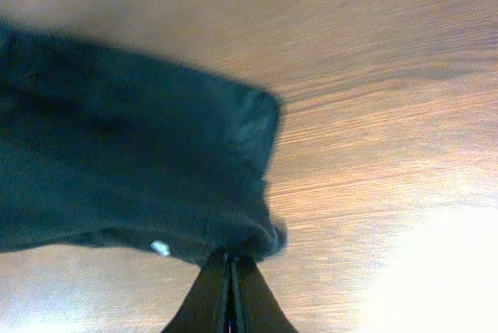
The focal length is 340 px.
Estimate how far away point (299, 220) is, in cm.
30.1
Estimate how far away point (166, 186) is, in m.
0.32
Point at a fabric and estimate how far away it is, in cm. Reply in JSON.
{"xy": [77, 143], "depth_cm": 34.3}
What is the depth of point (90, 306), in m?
0.34
